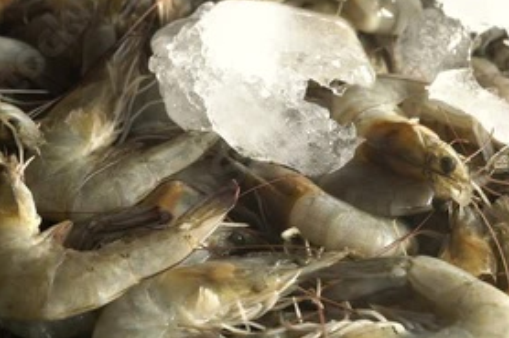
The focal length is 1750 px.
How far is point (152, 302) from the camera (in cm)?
54.8
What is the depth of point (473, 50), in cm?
70.0
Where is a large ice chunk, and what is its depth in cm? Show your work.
Pixel: (260, 79)
Endpoints: (152, 41), (354, 130)
Span in pixels = sqrt((354 - 152)^2 + (130 - 41)^2) = 221 px
Real span ≈ 7.8 cm
Distance = focal length * real span / span in pixels = 1750 * 7.8 / 221 = 61.8 cm
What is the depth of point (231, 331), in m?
0.56
